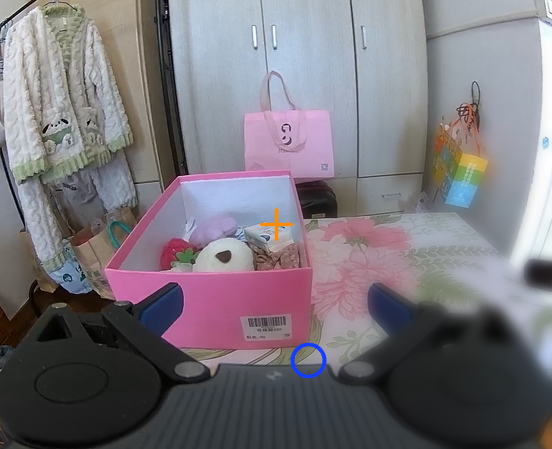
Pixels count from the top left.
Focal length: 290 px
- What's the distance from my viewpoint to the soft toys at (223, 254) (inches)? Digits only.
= 12.5
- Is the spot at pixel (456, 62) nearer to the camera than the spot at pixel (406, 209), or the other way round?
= spot at pixel (456, 62)
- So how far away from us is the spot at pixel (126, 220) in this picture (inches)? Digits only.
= 44.9
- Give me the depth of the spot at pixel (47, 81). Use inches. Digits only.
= 24.7
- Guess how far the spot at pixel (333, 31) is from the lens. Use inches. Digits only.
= 36.1
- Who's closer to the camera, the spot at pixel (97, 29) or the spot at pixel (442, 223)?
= spot at pixel (442, 223)
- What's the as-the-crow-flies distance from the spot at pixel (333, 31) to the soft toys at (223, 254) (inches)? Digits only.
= 40.1
